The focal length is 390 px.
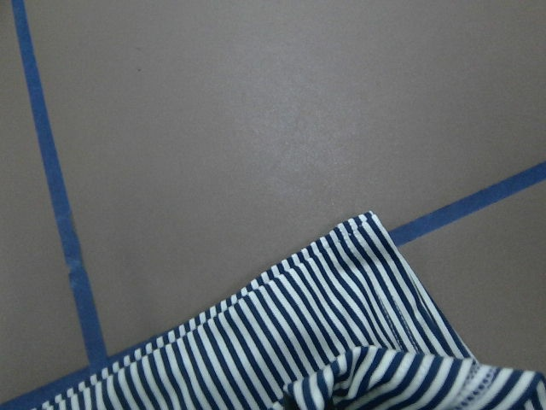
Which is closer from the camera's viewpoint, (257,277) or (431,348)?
(431,348)

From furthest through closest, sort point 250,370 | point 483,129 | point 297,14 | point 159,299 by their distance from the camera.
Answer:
point 297,14 → point 483,129 → point 159,299 → point 250,370

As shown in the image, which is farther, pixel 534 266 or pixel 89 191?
pixel 89 191

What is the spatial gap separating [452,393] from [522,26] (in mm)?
256

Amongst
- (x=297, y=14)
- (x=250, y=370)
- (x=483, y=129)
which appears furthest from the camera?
(x=297, y=14)

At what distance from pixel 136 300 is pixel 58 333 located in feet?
0.144

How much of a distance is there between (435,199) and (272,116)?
114 millimetres

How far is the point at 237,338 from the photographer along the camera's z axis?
19.5cm

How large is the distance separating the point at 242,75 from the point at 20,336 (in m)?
0.208

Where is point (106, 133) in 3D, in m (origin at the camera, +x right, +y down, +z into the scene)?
(-0.112, -0.047, 0.263)

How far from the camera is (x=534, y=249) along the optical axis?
8.34 inches

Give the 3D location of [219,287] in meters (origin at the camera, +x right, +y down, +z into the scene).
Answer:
(-0.029, 0.045, 0.214)

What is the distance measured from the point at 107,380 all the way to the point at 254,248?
98 mm

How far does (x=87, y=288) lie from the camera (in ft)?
0.717

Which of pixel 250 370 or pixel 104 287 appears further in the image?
pixel 104 287

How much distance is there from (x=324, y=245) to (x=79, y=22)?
26.3 cm

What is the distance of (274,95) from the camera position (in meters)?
0.268

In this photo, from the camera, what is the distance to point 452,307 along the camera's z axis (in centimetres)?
20.2

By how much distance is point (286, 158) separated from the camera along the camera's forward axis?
0.246 meters

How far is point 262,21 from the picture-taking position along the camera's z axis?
11.71 inches

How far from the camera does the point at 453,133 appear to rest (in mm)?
246

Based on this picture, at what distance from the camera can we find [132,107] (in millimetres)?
271

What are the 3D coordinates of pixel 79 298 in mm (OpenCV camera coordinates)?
(-107, 52, 216)
